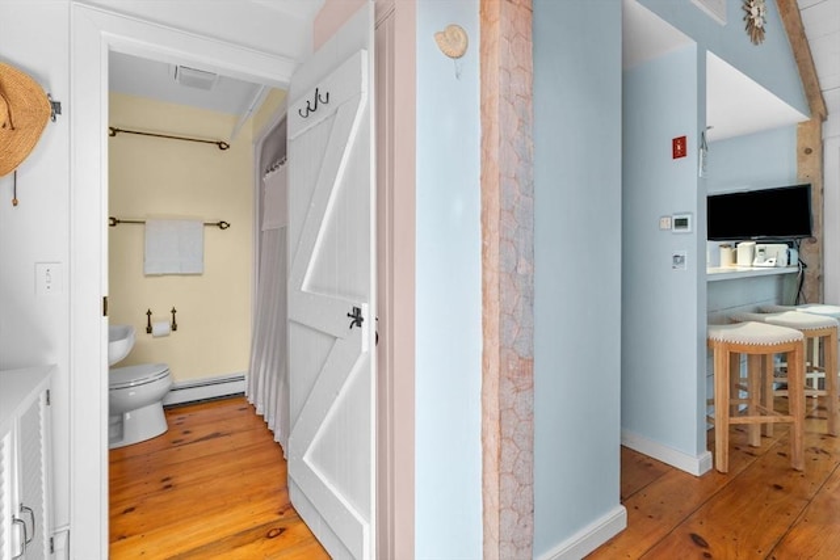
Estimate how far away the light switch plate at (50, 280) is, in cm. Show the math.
Opposite edges: (48, 262), (48, 294)
Physical size ≈ 11.1 cm
Size in the image = 294 - 262 = 32 px
Focal length ≈ 450 px
Distance = focal length * physical size / size in the image = 450 * 11.1 / 32 = 156.1 cm
